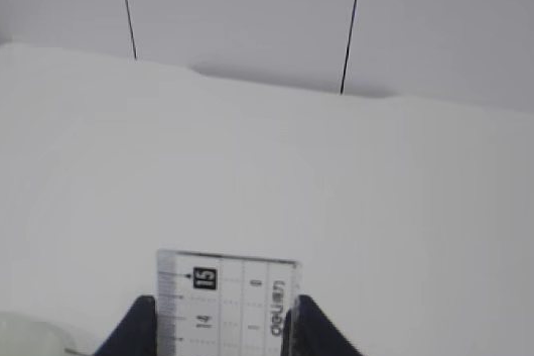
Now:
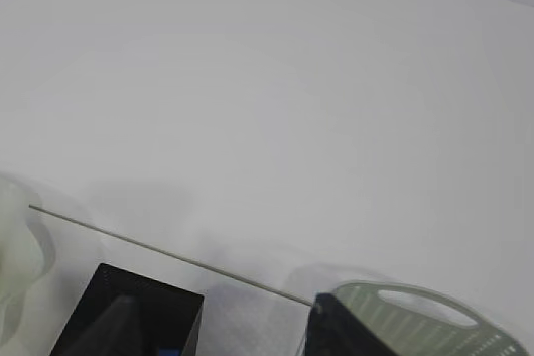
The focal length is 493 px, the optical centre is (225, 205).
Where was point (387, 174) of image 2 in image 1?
[396, 287]
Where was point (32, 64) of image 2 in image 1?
[66, 216]
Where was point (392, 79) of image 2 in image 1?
[389, 195]
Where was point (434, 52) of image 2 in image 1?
[426, 166]
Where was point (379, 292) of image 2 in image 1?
out of view
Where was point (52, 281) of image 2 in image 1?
out of view
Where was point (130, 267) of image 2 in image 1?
out of view
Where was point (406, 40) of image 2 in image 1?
[398, 158]
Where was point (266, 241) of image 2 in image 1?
out of view
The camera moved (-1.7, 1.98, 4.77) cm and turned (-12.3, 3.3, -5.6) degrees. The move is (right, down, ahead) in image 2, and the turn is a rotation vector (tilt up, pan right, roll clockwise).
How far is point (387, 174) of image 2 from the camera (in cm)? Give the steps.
Same point in image 1: (396, 287)
Lens distortion: small
Without the rotation = (396, 287) rotated by (12.3, -3.3, 5.6) degrees = (359, 194)
Parallax in x = 359 - 387 = -28 px
Pixels from centre = 359 - 225 = 134 px
Depth = (focal length * move right - pixels from centre * move ahead) / parallax = (493 * (-1.7) - 134 * 4.77) / (-28) = (-838.1 - 639.18) / (-28) = -1477.28 / (-28) = 52.8 cm
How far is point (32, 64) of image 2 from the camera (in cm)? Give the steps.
Same point in image 1: (66, 216)
Lens distortion: small
Without the rotation = (66, 216) rotated by (12.3, -3.3, 5.6) degrees = (35, 90)
Parallax in y = 90 - 64 = 26 px
Pixels from centre = 90 - 205 = -115 px
Depth = (focal length * move down - pixels from centre * move ahead) / parallax = (493 * 1.98 - (-115) * 4.77) / 26 = (976.14 - (-548.55)) / 26 = 1524.69 / 26 = 58.6 cm
